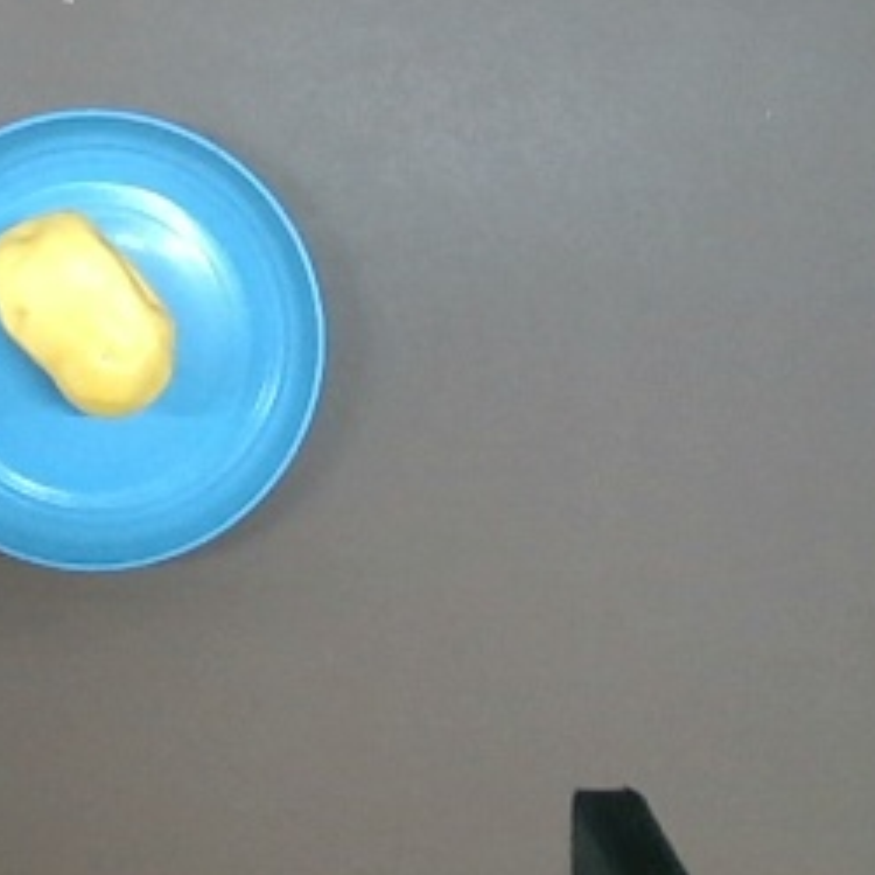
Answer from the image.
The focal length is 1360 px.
The real width of the potato at (78, 323) is roughly 0.055m.
Judging from the image, the potato at (78, 323) is about 0.093m long.
From the lens, the potato at (78, 323) is about 0.543m away.
